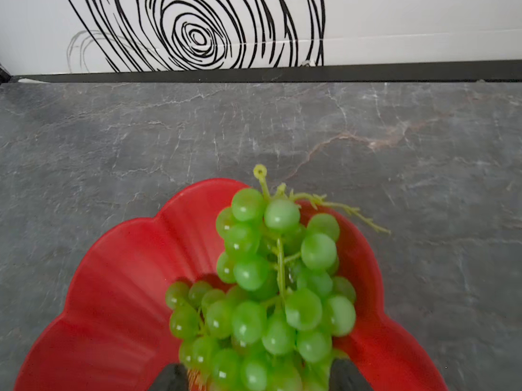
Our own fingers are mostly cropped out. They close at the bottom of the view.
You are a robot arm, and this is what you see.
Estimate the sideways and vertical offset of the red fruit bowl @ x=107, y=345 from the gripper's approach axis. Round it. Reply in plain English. Move 11 cm to the left and 11 cm down.
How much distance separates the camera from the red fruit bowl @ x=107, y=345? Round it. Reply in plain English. I'd estimate 24 cm.
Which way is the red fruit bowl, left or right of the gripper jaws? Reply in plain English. I'd say left.
